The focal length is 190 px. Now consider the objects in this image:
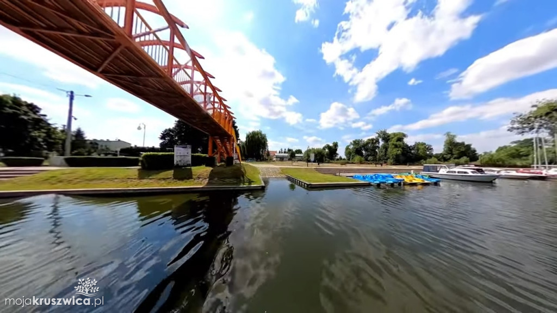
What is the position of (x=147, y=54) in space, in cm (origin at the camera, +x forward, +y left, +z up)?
(615, 426, 333)

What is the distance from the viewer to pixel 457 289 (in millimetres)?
4051

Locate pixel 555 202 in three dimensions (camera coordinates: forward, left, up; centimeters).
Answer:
(1318, -1924, -320)

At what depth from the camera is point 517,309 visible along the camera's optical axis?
354cm

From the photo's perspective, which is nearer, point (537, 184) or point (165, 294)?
point (165, 294)

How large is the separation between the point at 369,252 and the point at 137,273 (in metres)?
6.08

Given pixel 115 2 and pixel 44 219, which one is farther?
pixel 44 219

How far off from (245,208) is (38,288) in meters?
6.99

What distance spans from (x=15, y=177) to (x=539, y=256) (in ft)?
95.0

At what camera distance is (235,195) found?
43.6 feet

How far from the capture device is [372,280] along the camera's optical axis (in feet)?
14.2

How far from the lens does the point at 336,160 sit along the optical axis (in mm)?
67812

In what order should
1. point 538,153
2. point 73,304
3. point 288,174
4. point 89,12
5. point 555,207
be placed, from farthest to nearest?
point 538,153
point 288,174
point 555,207
point 89,12
point 73,304

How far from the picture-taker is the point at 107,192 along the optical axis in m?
12.4

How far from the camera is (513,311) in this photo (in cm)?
349

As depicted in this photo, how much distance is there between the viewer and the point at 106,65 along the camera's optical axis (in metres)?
6.81

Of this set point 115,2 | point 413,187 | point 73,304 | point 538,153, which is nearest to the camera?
point 73,304

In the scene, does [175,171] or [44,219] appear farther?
[175,171]

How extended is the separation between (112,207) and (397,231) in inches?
516

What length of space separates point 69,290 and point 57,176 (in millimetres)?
16069

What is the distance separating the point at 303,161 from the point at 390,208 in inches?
2184

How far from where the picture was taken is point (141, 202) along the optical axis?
1073 cm

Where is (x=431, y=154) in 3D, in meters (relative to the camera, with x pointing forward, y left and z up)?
(61.78, -49.74, 0.80)
